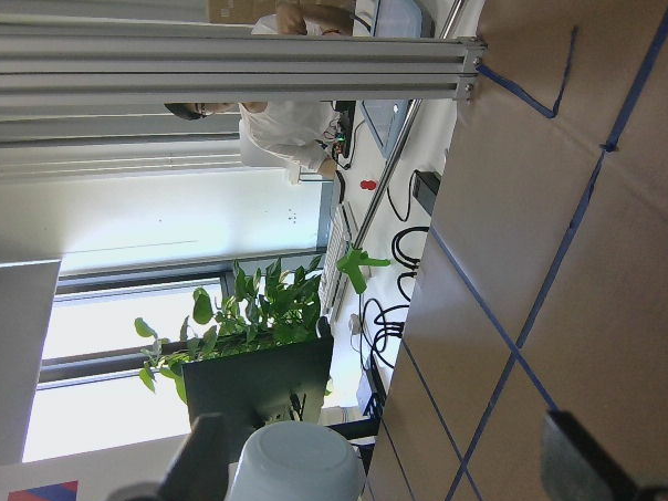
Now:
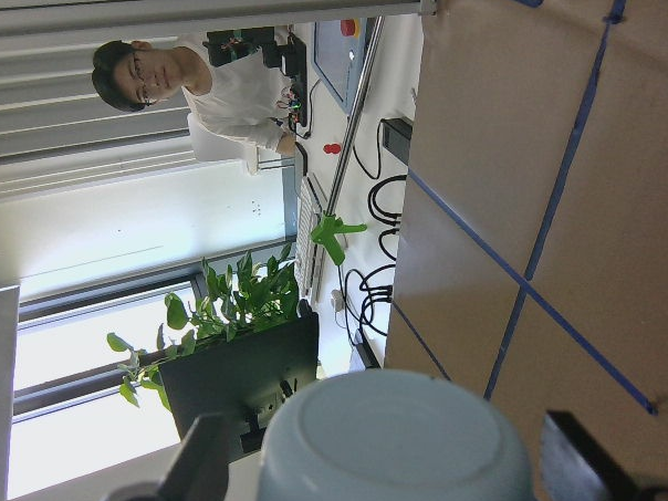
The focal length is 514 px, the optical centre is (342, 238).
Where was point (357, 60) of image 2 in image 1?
[400, 114]
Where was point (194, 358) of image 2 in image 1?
[213, 362]
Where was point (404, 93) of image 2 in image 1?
[438, 151]
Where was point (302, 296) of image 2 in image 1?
[323, 314]
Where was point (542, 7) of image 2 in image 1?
[554, 120]
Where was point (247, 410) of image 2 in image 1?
[255, 417]
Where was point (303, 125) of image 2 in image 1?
[345, 156]
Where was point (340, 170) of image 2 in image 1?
[372, 206]
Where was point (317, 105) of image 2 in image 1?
[360, 143]
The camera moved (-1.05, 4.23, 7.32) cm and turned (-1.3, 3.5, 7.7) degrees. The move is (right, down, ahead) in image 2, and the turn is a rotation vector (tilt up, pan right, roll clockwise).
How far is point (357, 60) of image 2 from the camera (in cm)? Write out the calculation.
In image 1: (400, 114)
Lens distortion: small
Without the rotation = (400, 114) rotated by (1.3, -3.5, -7.7) degrees = (351, 98)
Parallax in y = 98 - 60 = 38 px
Pixels from centre = 98 - 238 = -140 px
Depth = (focal length · move down - pixels from centre · move ahead) / parallax = (514 · 4.23 - (-140) · 7.32) / 38 = (2174.22 - (-1024.8)) / 38 = 3199.02 / 38 = 84.2 cm
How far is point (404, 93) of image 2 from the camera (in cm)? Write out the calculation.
In image 1: (438, 151)
Lens distortion: small
Without the rotation = (438, 151) rotated by (1.3, -3.5, -7.7) degrees = (393, 130)
Parallax in y = 130 - 93 = 37 px
Pixels from centre = 130 - 238 = -108 px
Depth = (focal length · move down - pixels from centre · move ahead) / parallax = (514 · 4.23 - (-108) · 7.32) / 37 = (2174.22 - (-790.56)) / 37 = 2964.78 / 37 = 80.1 cm
